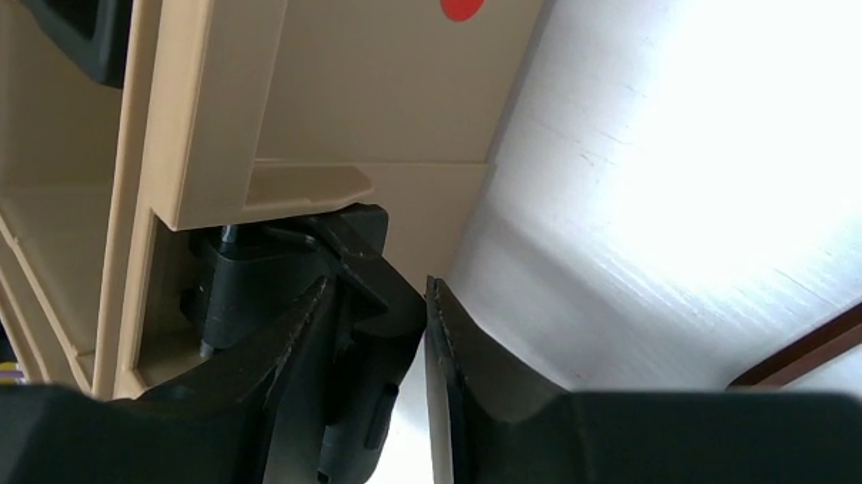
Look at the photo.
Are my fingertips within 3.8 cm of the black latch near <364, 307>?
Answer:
Yes
